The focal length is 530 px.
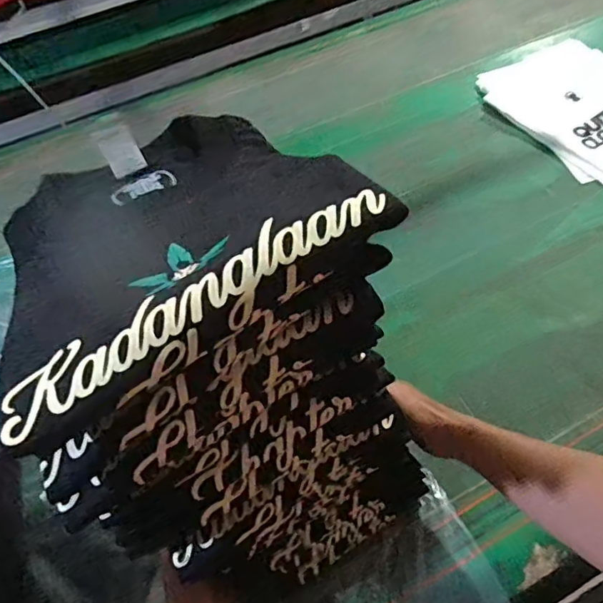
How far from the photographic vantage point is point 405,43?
4.086 ft

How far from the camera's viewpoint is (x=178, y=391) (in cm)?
28.2

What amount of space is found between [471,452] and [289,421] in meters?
0.21

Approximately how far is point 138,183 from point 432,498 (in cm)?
46.7

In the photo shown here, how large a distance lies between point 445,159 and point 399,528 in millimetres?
727

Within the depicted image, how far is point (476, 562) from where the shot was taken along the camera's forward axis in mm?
564

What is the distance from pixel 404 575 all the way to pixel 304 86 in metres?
1.07

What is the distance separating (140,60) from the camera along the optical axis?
184.2cm

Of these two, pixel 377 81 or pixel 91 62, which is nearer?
pixel 377 81

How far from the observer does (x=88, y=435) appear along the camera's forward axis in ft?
0.94

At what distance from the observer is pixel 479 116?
1039 millimetres

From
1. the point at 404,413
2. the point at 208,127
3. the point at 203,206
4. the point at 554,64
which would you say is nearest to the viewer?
the point at 203,206

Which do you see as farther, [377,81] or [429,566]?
[377,81]

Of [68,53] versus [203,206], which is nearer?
[203,206]

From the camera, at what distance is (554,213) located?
878 mm

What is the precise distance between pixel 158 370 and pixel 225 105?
1097 mm

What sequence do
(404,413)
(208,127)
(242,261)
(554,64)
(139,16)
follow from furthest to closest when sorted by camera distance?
(139,16)
(554,64)
(404,413)
(208,127)
(242,261)

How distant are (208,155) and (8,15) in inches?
62.79

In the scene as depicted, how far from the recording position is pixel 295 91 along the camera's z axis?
1269 millimetres

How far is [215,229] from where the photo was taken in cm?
32.5

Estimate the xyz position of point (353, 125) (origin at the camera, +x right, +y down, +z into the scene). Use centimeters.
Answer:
(11.2, -35.8, 110.3)

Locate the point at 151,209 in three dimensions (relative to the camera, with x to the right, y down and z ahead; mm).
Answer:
(-99, -61, 383)

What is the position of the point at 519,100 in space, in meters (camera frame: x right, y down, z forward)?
(0.428, -0.390, 1.012)
